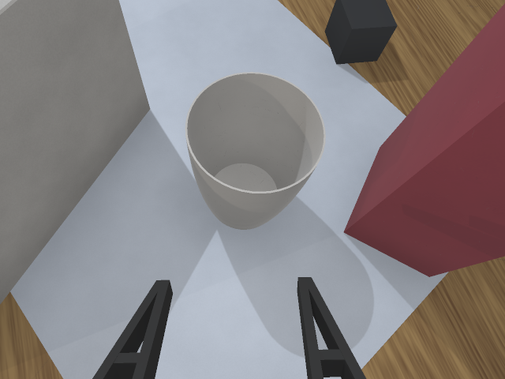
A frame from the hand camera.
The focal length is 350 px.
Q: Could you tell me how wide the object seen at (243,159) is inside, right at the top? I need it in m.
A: 0.071
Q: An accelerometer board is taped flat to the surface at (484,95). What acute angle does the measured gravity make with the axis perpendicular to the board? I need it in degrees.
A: 90
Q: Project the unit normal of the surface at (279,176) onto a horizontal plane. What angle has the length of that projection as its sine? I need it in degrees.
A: 80
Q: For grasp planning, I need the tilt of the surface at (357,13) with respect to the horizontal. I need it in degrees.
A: 0
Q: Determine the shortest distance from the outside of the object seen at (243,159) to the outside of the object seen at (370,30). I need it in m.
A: 0.126
